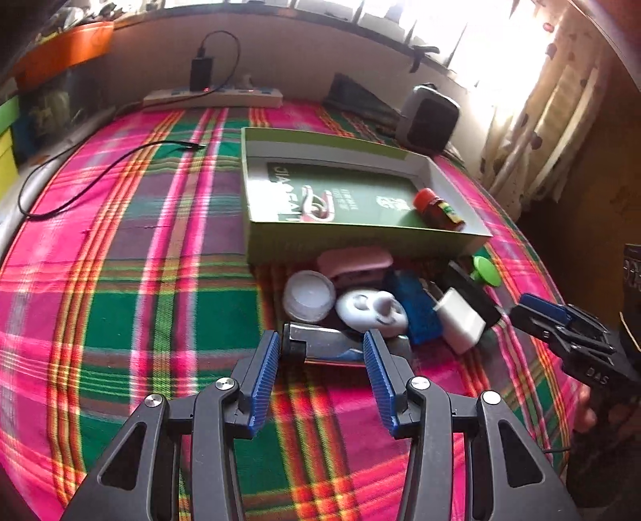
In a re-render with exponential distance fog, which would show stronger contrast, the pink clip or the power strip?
the pink clip
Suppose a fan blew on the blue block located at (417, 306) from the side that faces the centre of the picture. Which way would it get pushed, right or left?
right
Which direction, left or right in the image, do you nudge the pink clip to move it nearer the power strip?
left
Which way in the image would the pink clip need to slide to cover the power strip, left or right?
left
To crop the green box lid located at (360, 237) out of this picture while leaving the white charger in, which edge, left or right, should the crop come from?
left
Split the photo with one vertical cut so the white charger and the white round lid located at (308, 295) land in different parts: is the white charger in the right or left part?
right
